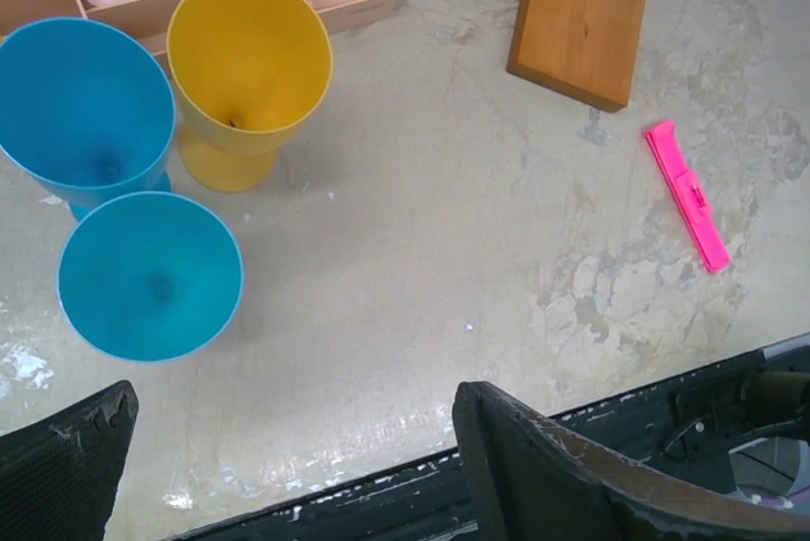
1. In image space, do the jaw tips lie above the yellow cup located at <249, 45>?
No.
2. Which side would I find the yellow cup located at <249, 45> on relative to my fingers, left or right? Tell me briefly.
From the hand's current position, the yellow cup located at <249, 45> is to the left.
